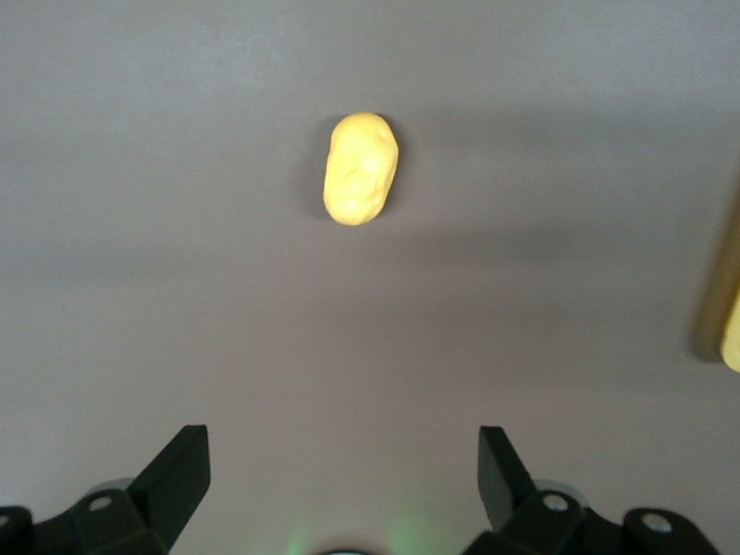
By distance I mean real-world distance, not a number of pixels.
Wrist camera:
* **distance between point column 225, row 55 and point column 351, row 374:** 0.319 m
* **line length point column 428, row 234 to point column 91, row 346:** 0.365 m
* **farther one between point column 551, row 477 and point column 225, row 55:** point column 551, row 477
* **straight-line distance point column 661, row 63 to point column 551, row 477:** 0.443 m
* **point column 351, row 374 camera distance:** 0.484 m
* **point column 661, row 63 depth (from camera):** 0.372 m
